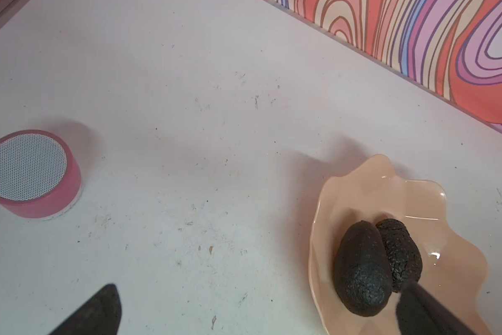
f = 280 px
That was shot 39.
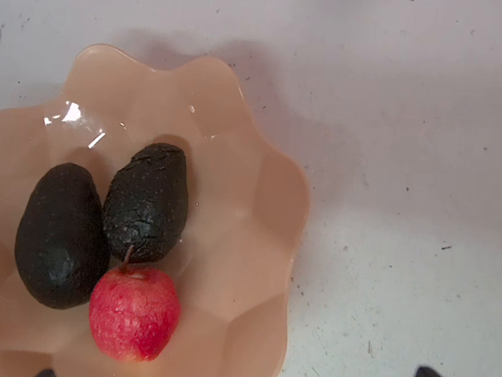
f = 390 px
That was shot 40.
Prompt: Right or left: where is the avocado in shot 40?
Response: left

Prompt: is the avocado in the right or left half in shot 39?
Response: right

